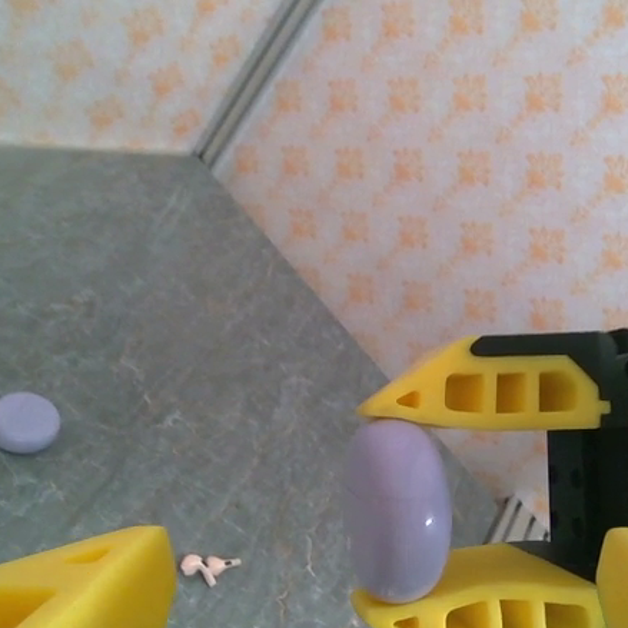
**How wide is the lilac round case near x=395, y=487 where the fingers would close on it in mm?**
28 mm

**Along its longest axis, how long is the lilac round case near x=395, y=487 in mm?**
45 mm

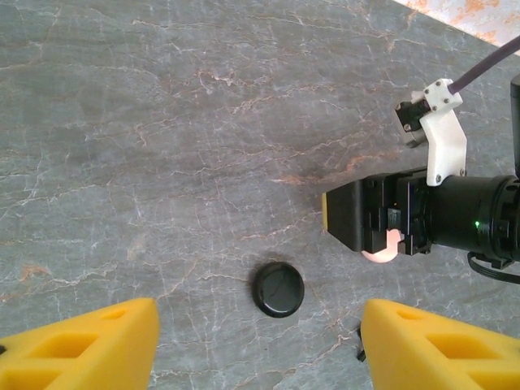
**How wide is the lid near x=279, y=290 where the fingers would close on it in mm?**
48 mm

